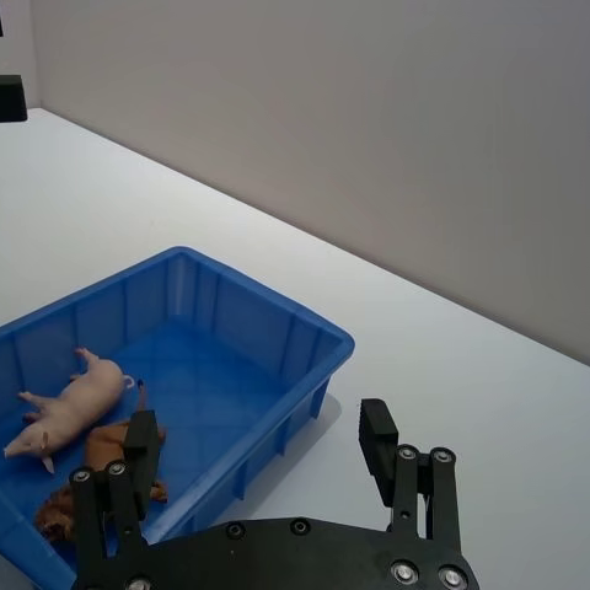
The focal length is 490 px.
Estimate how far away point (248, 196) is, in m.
0.69
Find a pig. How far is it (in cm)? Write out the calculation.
Location: (92, 392)
Opposite edges: (15, 455), (103, 359)
Apparent size = sqrt((103 - 15)^2 + (455 - 359)^2) = 130 px
True size ≈ 8.5 cm
Depth = focal length * true size / apparent size = 490 * 8.5 / 130 = 32.0 cm
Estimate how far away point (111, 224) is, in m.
0.59
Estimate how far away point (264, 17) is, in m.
0.56
